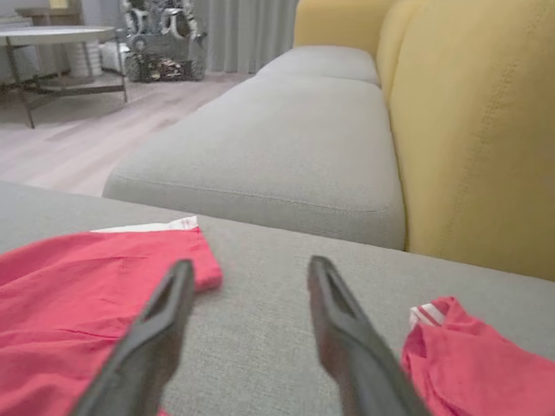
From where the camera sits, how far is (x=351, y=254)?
0.421 metres

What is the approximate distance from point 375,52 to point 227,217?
2.325 m

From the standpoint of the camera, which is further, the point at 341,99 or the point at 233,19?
the point at 233,19

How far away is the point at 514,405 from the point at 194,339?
0.214 metres

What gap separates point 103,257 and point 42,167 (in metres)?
1.445

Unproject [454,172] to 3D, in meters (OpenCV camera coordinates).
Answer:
(0.240, -0.047, 0.530)

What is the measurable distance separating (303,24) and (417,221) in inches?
99.16

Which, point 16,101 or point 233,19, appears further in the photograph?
point 233,19

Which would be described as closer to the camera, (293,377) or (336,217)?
(293,377)

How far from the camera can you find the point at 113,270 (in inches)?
13.11

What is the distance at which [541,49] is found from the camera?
0.430m

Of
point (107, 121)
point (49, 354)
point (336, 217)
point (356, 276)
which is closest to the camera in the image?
point (49, 354)

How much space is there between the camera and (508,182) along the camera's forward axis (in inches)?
19.17

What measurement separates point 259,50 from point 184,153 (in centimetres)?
323.4

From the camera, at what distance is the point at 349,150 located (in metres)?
0.772

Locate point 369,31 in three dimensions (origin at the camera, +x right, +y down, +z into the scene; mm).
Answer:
(600, -1152, 2584)

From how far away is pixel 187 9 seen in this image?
10.517ft

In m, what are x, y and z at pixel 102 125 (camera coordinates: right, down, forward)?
(-0.978, -0.461, 2.040)

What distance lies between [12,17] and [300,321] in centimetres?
315.9

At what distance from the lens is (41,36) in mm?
1866

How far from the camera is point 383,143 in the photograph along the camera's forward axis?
88.5cm

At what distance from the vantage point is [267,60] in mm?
3663

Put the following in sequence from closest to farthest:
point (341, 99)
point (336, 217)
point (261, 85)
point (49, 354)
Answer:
1. point (49, 354)
2. point (336, 217)
3. point (341, 99)
4. point (261, 85)
